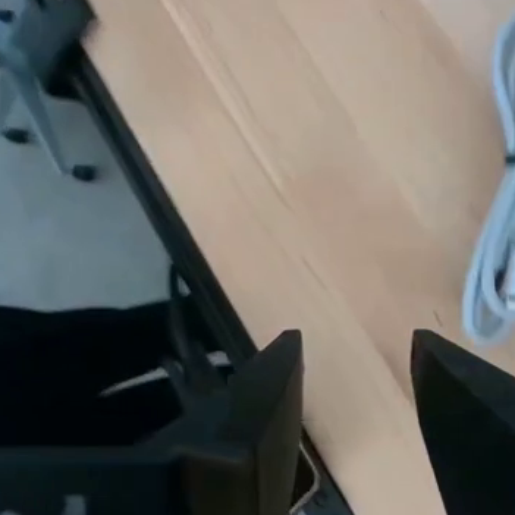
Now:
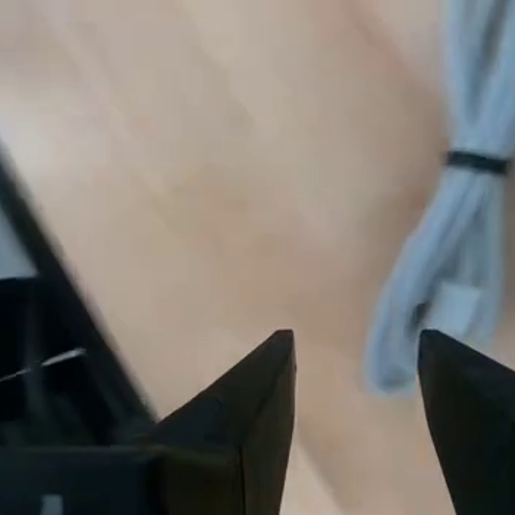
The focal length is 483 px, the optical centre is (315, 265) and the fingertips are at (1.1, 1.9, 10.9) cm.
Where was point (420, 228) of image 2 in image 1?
[492, 212]
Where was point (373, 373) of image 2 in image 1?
[472, 323]
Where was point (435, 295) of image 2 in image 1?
[509, 262]
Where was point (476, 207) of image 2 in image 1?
out of view
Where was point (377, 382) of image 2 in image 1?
[476, 330]
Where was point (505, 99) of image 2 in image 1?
out of view
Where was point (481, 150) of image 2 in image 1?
out of view
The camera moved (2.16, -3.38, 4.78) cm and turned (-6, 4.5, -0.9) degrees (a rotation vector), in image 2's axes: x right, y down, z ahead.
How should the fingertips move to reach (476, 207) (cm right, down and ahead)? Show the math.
Match in image 1: out of view, so can't triangulate
Estimated depth ≈ 11.5 cm
Right of the camera = (x − centre x) × depth / focal length = (476 − 315) × 11.5 / 483 = 3.8 cm
Down from the camera = (y − centre y) × depth / focal length = (207 − 265) × 11.5 / 483 = -1.4 cm
Offset = (right, down, depth) − fingertips = (3.8, -1.4, 11.5) − (1.1, 1.9, 10.9) = (2.7, -3.3, 0.6) cm
If I closed now, would that point be between the fingertips? no
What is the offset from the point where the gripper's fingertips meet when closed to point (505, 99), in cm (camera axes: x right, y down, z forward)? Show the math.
Match in image 1: out of view, so can't triangulate
Estimated depth ≈ 10.8 cm
Right of the camera = (x − centre x) × depth / focal length = (505 − 315) × 10.8 / 483 = 4.2 cm
Down from the camera = (y − centre y) × depth / focal length = (99 − 265) × 10.8 / 483 = -3.7 cm
Offset = (right, down, depth) − fingertips = (4.2, -3.7, 10.8) − (1.1, 1.9, 10.9) = (3.1, -5.6, -0.1) cm
If I closed now, would that point be between the fingertips? no
